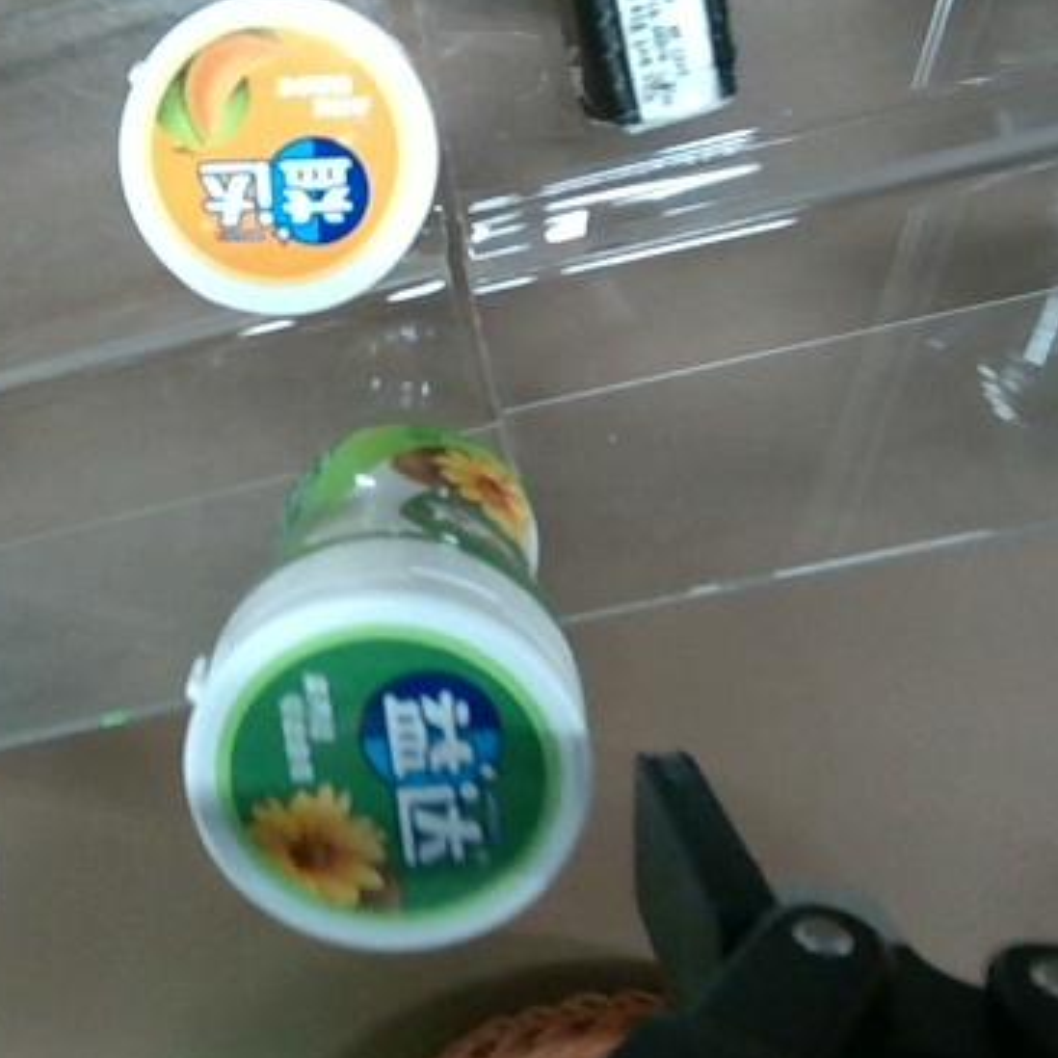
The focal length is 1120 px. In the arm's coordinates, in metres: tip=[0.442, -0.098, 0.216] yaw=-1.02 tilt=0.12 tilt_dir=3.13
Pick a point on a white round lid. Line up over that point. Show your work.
White round lid: at (383, 755)
Where the gripper would land: (318, 765)
Error right in the picture ~ 0.010 m
Error up in the picture ~ 0.007 m
Picture right, in the arm's axes = (cos(yaw), sin(yaw)) = (cos(-1.02), sin(-1.02)) = (0.523, -0.852)
Picture up, in the arm's axes = (-sin(yaw), cos(yaw)) = (0.852, 0.523)
Move = error right * picture right + error up * picture up = 0.010 * (0.523, -0.852) + 0.007 * (0.852, 0.523) = (0.011, -0.005) m
Target = tip + move = (0.442, -0.098) + (0.011, -0.005) = (0.453, -0.103) m
Distance to move = sqrt(0.011**2 + (-0.005)**2) = 0.012 m
Already lined up (within 0.02 m)? 0.012 < 0.02, so yes
